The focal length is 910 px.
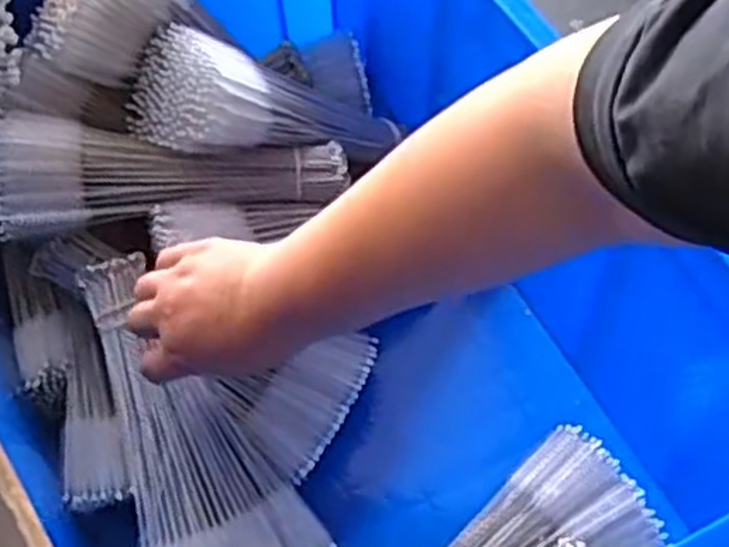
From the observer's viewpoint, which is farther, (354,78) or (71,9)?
(354,78)

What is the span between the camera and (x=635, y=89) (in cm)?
29.8

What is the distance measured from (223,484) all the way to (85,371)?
0.420ft

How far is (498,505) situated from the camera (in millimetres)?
615

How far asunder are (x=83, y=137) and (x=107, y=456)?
0.712ft

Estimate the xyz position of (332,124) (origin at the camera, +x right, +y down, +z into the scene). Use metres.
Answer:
(-0.025, -0.115, 0.699)

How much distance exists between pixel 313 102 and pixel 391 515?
32.1cm

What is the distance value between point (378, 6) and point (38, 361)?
1.299 feet

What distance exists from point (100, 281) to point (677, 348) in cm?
40.4

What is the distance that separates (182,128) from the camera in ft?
2.000

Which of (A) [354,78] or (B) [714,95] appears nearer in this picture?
(B) [714,95]

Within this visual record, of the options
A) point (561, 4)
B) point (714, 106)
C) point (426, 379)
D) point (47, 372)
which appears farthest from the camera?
point (561, 4)

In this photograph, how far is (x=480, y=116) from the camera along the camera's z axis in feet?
1.173

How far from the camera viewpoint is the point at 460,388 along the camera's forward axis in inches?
28.14

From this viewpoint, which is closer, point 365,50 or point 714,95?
point 714,95

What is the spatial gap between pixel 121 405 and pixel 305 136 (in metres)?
0.233

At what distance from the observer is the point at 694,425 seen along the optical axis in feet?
2.095

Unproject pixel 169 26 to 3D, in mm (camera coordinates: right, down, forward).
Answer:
(-136, -174, 631)

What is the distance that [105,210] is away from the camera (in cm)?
61.8

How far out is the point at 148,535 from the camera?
57.9 centimetres

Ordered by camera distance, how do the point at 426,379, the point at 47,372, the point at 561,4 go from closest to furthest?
the point at 47,372 → the point at 426,379 → the point at 561,4

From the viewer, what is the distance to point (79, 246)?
2.101 ft

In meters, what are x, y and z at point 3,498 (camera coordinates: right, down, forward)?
(-0.114, 0.071, 0.282)
